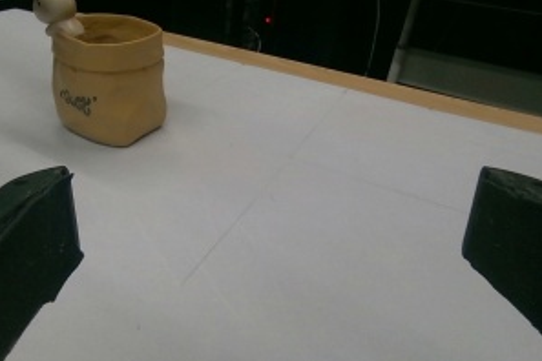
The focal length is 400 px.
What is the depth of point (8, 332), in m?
0.067
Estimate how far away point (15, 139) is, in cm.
29.5
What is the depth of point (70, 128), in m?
0.300
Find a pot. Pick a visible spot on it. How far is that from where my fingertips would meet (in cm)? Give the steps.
Where the fingertips would meet: at (267, 192), depth ≈ 11.2 cm
Pot: at (106, 75), depth ≈ 25.9 cm
Ahead = object depth - fingertip depth = 25.9 - 11.2 = 14.7 cm
Right of the fingertips ≈ -9.4 cm
Down from the fingertips ≈ -6.8 cm
Total distance = √(ahead² + right² + down²) = √(14.7² + (-9.4)² + (-6.8)²) = 18.7 cm
